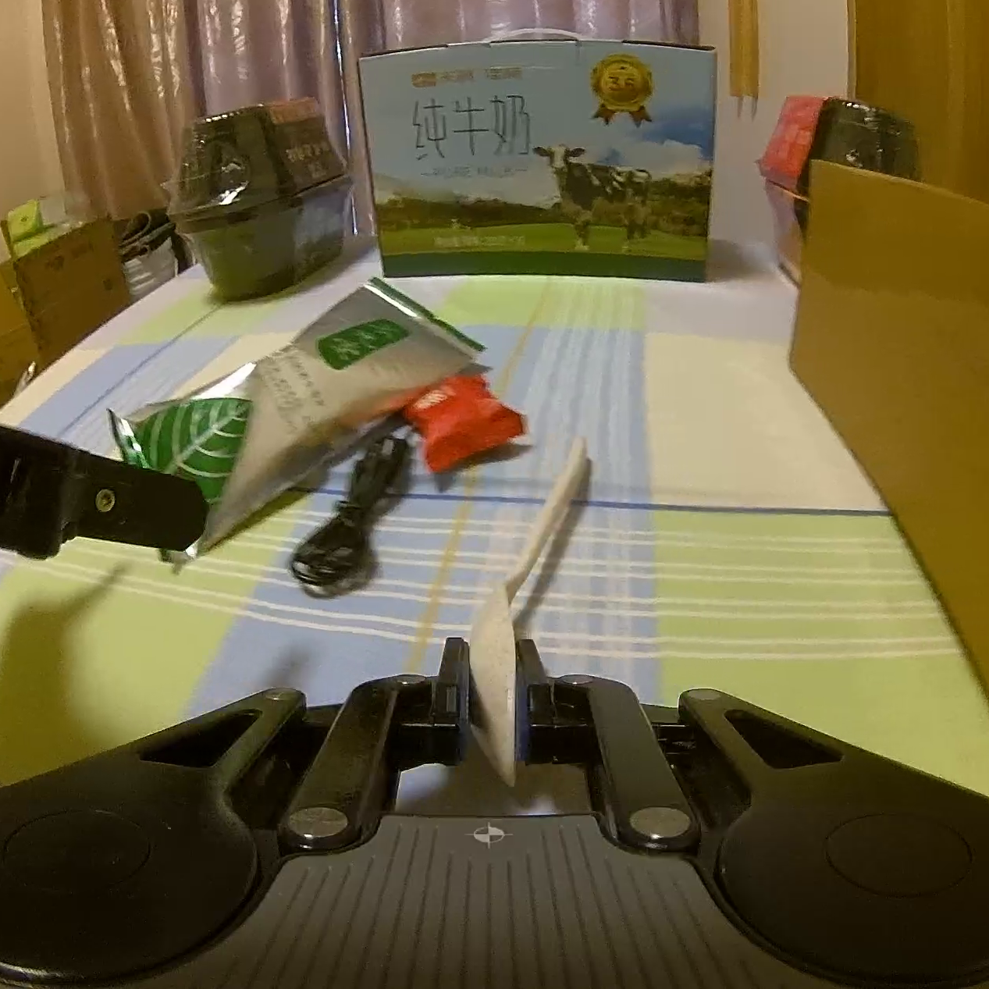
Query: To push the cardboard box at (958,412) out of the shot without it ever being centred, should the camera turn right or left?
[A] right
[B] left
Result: B
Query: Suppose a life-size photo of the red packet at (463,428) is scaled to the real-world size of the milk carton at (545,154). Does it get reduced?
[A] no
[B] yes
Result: A
